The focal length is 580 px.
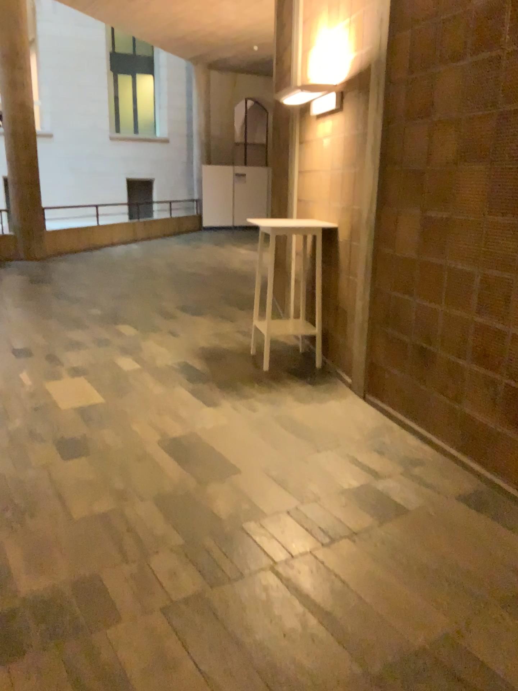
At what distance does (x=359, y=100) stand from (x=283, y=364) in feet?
6.80

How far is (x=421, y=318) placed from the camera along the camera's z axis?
341 cm

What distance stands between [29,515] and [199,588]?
3.07ft

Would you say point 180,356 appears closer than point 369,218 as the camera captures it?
No

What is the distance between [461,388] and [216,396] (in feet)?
5.63

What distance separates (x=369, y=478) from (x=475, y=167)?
5.44ft

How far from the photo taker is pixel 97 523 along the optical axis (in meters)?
2.56

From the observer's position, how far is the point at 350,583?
223 centimetres

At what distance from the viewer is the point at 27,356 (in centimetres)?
489

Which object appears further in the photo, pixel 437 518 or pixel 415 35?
pixel 415 35

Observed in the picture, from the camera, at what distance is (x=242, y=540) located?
8.13 feet

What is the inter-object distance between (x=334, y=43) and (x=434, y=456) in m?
2.84

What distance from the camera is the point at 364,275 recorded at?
3.94 m

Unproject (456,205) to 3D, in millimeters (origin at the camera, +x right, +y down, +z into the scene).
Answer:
(1024, -723, 3025)

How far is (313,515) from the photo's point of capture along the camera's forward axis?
2.67m

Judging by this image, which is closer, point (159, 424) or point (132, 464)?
point (132, 464)

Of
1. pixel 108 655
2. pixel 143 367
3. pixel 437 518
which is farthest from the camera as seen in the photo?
pixel 143 367

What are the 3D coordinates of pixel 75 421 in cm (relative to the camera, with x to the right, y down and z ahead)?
(-117, 49, 366)

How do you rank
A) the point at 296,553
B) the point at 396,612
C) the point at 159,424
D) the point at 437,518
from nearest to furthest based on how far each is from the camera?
the point at 396,612
the point at 296,553
the point at 437,518
the point at 159,424

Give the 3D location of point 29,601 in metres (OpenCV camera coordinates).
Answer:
(-0.83, 0.93, 2.09)

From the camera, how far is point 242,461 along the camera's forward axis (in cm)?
317

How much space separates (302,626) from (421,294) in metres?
2.04

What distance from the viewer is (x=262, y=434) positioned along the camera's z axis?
3.52m
